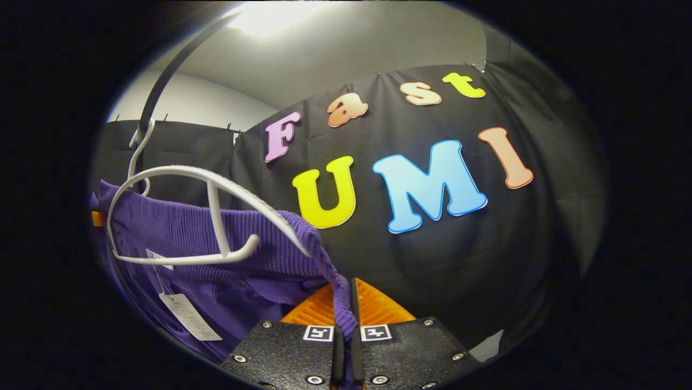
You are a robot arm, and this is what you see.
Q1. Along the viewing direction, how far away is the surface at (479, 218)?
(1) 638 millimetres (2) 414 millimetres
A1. 2

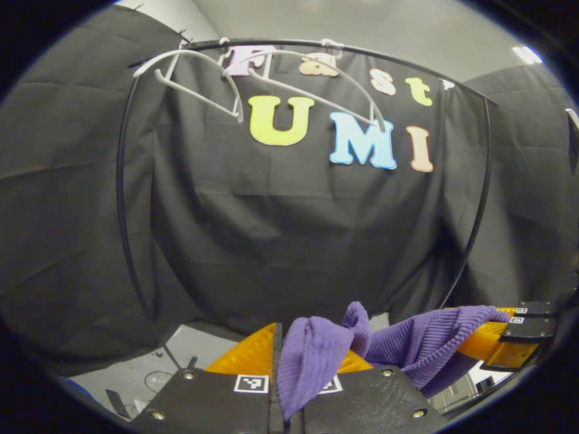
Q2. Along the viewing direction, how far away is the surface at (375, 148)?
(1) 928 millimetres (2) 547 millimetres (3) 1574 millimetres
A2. 1

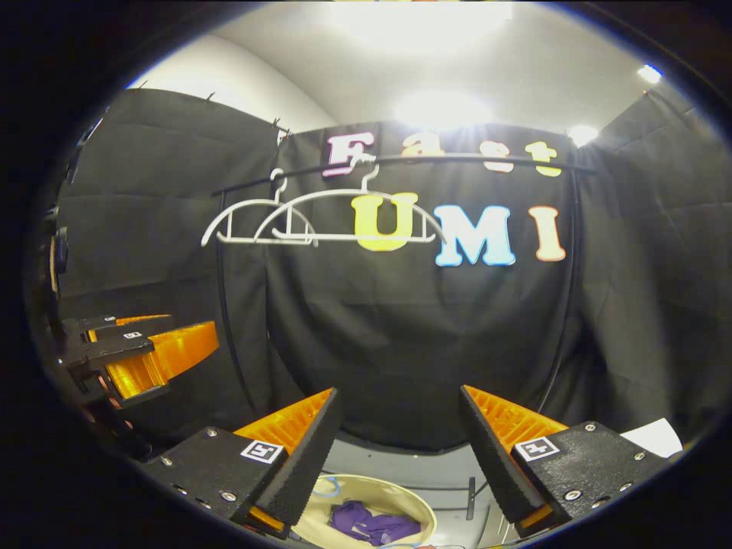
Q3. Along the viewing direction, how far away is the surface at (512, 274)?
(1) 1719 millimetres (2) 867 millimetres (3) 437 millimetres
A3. 2

